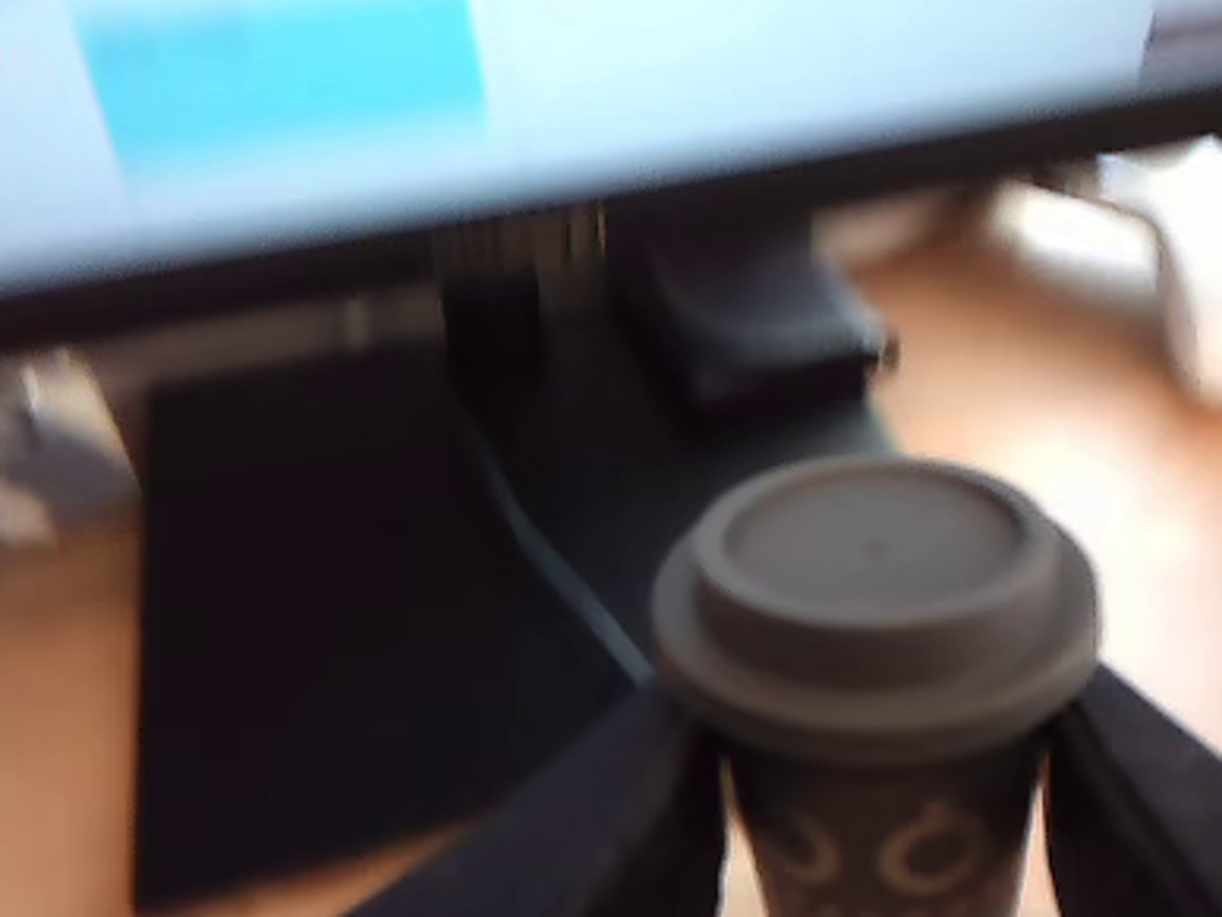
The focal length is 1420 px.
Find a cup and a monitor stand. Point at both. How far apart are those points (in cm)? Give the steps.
Cup: at (867, 729), depth: about 10.2 cm
Monitor stand: at (363, 663), depth: about 30.1 cm
Difference in the image plane: about 10.7 cm
Depth difference = 30.1 - 10.2 = 19.9 cm
Straight-line distance = sqrt(difference in the image plane^2 + depth difference^2) = sqrt(10.7^2 + 19.9^2) = 22.6 cm
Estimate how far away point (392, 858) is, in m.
0.265
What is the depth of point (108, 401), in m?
0.365
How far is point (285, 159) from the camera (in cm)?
22.2
